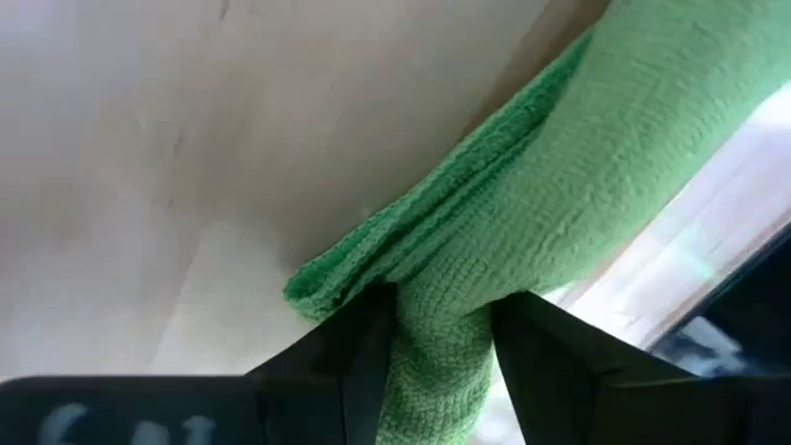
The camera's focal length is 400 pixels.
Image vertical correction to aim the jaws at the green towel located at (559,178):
up
